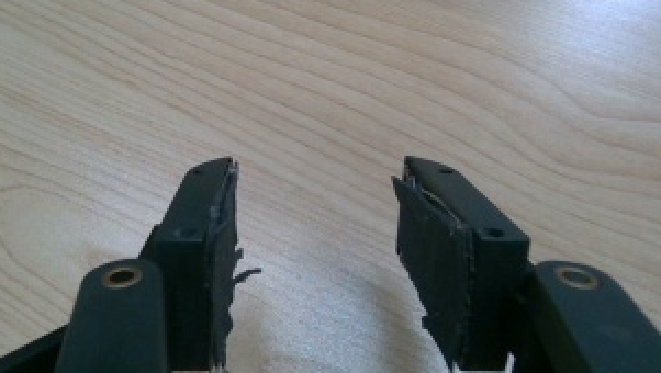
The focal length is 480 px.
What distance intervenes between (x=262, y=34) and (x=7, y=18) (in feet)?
0.370

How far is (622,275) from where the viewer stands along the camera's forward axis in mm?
130

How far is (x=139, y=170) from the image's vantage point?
144mm

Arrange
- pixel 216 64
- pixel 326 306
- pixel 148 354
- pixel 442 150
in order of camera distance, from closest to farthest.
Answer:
1. pixel 148 354
2. pixel 326 306
3. pixel 442 150
4. pixel 216 64

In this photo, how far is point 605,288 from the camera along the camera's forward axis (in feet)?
0.227

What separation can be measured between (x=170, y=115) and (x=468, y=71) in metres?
0.105

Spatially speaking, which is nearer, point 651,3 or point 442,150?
point 442,150

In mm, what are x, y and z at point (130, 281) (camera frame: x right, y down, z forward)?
(-28, 13, 64)

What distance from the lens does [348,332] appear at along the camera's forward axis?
119 millimetres

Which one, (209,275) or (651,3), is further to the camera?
(651,3)

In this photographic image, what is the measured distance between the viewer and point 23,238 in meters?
0.130

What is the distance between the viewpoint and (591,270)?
73mm

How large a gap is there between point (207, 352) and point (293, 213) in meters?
0.067

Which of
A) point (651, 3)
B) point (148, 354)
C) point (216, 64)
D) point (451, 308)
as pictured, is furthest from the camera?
point (651, 3)

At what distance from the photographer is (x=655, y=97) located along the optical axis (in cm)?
16.6

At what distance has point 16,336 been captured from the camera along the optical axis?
11.4 centimetres

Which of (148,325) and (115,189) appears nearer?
(148,325)

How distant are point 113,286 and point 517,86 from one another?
0.147 metres

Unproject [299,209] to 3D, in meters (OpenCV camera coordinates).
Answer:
(-0.009, 0.007, 0.138)

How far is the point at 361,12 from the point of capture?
0.624ft

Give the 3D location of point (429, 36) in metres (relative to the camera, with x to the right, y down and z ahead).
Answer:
(0.037, -0.057, 0.182)

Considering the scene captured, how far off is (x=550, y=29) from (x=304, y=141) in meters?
0.105
